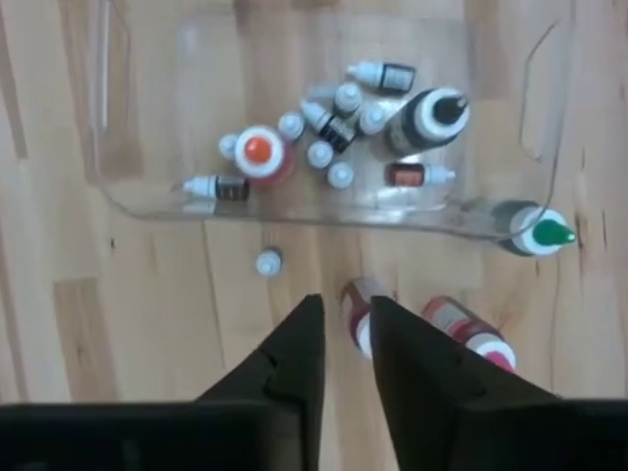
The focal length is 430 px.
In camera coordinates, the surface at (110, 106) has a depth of 13 inches.
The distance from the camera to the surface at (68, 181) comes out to 13 inches.
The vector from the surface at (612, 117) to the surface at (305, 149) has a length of 10 inches.
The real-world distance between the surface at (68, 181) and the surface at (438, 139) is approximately 11 inches.
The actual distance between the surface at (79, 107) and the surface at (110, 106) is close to 1 inch.
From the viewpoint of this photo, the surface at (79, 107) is 13 inches away.
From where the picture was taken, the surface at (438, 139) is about 10 inches away.
